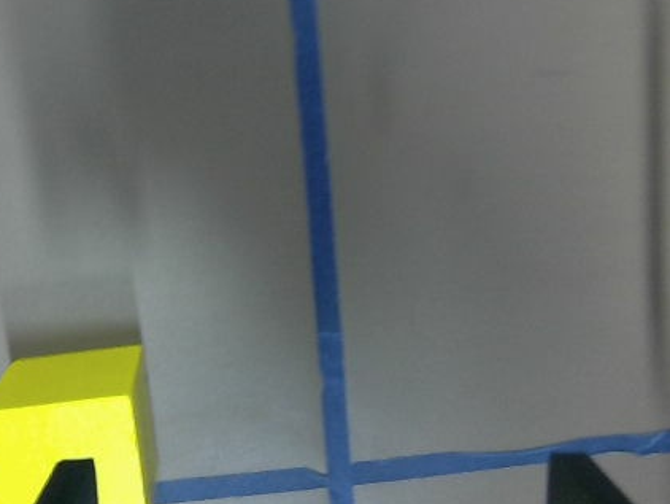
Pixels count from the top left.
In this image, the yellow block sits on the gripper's left.
